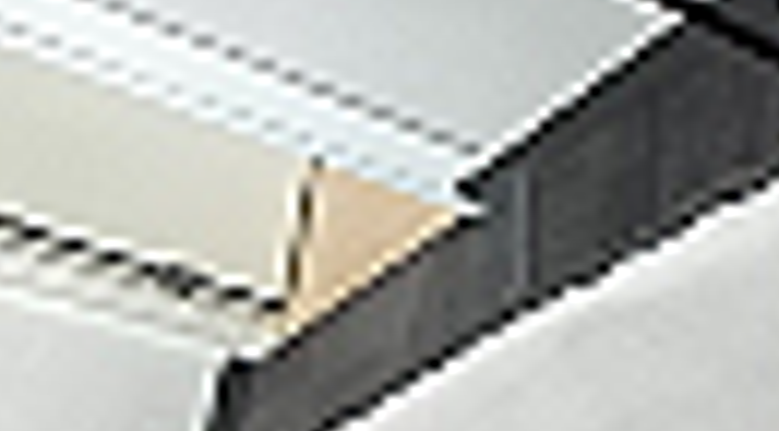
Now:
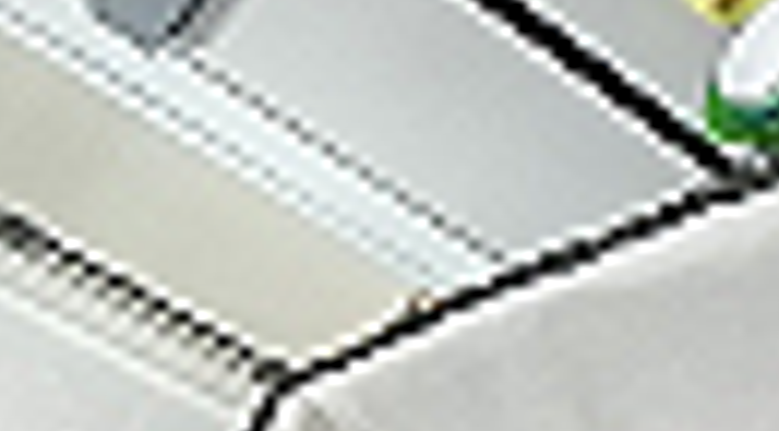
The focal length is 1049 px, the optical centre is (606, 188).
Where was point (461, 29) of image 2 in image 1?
out of view
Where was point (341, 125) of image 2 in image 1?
out of view
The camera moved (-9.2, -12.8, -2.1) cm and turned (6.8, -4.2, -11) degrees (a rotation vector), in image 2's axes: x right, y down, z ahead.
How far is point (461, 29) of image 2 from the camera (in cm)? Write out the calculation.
Match in image 1: out of view, so can't triangulate
Depth by eye ≈ 153.4 cm
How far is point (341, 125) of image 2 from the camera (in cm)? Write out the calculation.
Match in image 1: out of view, so can't triangulate
Depth by eye ≈ 175.5 cm
